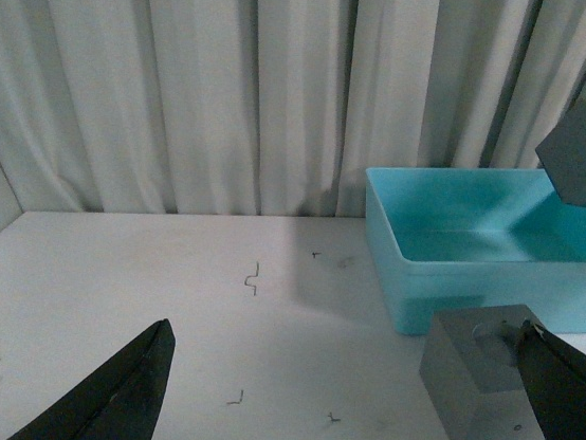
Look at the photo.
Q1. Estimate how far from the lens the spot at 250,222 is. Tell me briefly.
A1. Its depth is about 66cm.

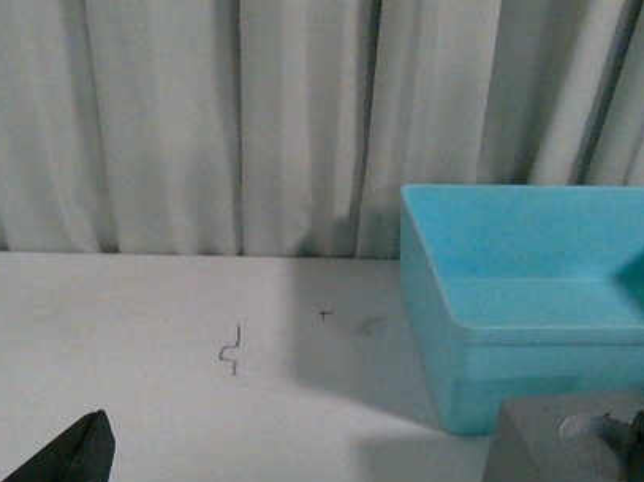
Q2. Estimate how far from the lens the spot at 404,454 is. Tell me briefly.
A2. Its depth is about 44cm.

